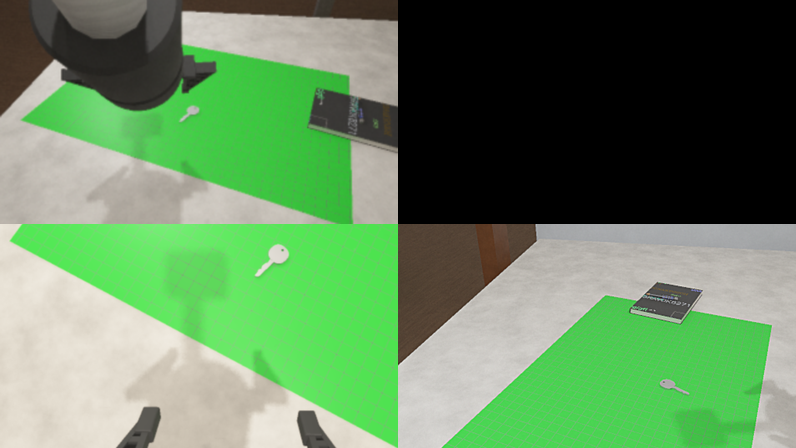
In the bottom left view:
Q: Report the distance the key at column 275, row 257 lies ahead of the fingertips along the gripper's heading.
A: about 282 mm
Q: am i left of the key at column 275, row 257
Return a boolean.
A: true
